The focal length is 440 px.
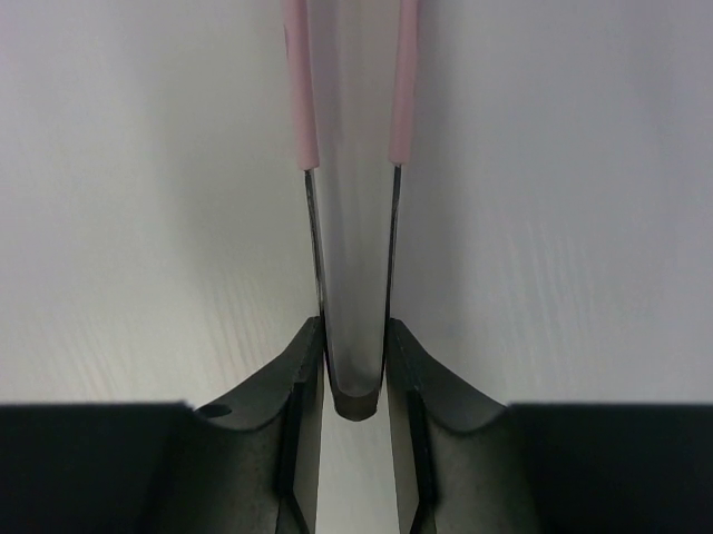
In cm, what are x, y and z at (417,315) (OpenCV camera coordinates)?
(1.9, 1.5, 15.1)

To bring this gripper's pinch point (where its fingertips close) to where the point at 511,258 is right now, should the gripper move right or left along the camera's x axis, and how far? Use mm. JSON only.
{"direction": "right", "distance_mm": 52}

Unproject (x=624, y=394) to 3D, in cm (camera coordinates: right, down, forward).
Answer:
(9.4, 4.4, 15.4)

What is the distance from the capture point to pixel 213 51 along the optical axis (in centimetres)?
13.5

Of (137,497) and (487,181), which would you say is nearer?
(137,497)

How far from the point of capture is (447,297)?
14.9cm

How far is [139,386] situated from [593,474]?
164mm

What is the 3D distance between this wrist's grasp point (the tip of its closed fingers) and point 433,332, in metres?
0.027

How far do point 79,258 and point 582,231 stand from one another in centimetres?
17.1

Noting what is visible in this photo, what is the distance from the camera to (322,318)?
0.145 metres

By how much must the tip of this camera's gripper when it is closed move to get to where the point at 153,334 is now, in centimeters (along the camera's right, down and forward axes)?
(-7.3, 0.3, 0.6)

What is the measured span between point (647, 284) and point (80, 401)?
207 millimetres

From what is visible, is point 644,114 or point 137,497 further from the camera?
point 644,114

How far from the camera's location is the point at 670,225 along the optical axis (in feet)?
0.465

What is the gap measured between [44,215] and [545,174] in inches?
6.64

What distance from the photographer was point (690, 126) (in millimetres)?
135

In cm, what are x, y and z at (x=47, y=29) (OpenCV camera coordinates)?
(-9.8, -7.6, 13.6)

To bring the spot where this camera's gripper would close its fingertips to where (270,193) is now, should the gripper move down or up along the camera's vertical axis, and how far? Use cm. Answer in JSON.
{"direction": "up", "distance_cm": 4.5}

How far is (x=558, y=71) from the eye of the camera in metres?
0.133

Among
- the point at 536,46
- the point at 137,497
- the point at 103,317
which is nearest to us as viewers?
the point at 137,497

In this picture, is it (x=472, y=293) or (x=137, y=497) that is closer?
(x=137, y=497)

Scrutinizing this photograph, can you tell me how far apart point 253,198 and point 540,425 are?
0.416 feet

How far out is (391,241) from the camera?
0.140 metres

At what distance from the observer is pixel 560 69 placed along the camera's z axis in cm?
13.3

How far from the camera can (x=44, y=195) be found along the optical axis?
14.6 cm

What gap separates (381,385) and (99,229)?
0.111m

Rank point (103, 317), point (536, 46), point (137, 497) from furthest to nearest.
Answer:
point (103, 317) > point (536, 46) > point (137, 497)
